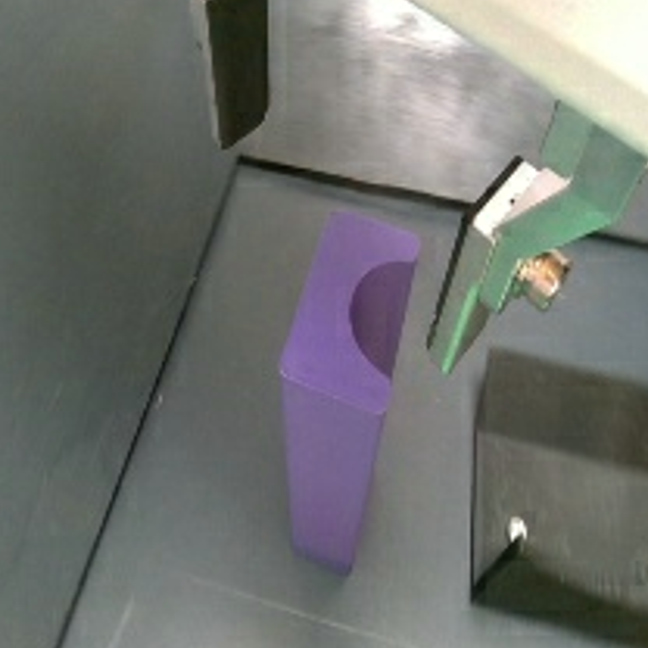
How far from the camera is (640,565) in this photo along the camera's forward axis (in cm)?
27.5

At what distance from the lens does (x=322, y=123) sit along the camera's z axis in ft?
1.296

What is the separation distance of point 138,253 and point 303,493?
179 millimetres

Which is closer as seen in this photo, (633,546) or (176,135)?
(633,546)

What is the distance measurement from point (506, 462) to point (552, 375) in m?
0.048

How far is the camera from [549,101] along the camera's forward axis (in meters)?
0.373

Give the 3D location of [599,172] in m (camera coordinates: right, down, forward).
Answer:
(0.052, -0.022, 0.094)

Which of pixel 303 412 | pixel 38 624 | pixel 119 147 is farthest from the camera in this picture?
pixel 119 147

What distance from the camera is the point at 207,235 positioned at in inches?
14.44

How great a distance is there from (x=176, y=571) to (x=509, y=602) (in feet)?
0.585

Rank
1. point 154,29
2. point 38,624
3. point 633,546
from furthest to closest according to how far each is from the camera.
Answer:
point 154,29, point 633,546, point 38,624

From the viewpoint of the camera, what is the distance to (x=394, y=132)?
38.9cm

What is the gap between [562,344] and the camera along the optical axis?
0.346 m

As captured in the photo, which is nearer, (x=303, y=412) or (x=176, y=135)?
(x=303, y=412)

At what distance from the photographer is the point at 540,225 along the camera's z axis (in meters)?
0.107

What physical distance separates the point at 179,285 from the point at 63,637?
0.569 feet

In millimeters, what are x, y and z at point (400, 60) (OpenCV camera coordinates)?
(60, -155, 382)

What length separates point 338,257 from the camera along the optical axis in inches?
6.96

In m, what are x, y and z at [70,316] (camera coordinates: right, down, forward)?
(-0.147, -0.003, 0.275)

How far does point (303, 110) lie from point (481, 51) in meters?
0.141

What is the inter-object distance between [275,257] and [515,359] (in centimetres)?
17.7

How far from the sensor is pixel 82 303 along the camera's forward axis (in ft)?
0.927

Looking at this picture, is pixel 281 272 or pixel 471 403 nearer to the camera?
pixel 471 403
